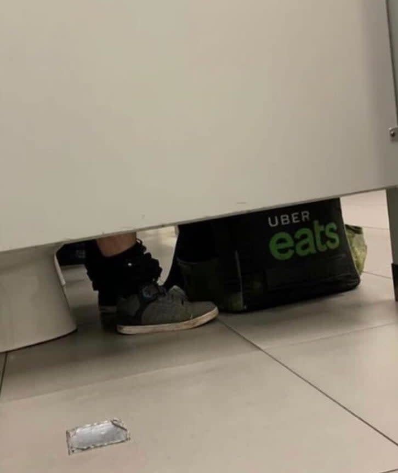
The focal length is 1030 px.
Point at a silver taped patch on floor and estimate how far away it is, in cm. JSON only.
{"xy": [96, 436], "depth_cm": 218.8}
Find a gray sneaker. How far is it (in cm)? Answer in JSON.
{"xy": [161, 312], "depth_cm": 290.7}
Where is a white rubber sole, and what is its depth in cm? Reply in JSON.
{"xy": [168, 325], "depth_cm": 289.4}
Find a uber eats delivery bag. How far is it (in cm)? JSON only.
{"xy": [265, 256], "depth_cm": 294.5}
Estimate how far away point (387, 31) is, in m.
2.664
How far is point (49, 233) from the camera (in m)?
2.501
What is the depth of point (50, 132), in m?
2.480
